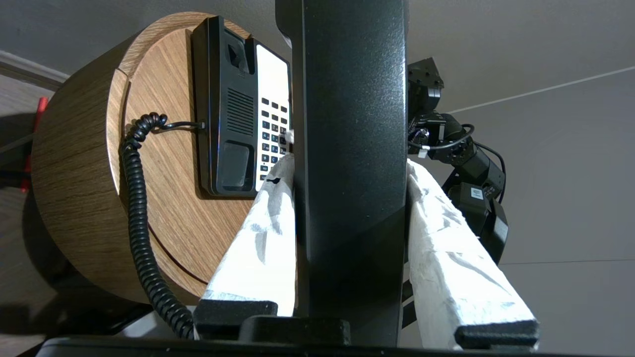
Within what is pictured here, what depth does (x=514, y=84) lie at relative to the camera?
92.4 cm

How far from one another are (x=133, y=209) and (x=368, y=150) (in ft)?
0.867

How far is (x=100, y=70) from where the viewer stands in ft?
1.045

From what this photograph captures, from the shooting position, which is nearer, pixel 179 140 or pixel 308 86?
pixel 308 86

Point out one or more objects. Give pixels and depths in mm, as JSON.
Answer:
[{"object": "phone handset", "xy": [351, 164], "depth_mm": 95}]

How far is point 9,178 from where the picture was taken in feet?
2.146

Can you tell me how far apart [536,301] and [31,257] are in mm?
1227

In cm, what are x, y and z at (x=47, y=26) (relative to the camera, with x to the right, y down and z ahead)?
(-48.6, -27.7, 57.2)

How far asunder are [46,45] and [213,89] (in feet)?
1.646

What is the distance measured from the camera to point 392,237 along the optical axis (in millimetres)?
98

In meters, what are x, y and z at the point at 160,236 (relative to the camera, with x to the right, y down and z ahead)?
(-0.155, 0.055, 0.315)

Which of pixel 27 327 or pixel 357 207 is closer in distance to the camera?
pixel 357 207

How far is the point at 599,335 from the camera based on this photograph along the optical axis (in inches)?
31.17

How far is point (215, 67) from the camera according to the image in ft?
1.204

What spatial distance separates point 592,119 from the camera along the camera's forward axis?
2.898 ft

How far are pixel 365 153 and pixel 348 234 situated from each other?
0.081ft

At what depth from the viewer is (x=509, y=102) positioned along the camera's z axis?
0.989 m
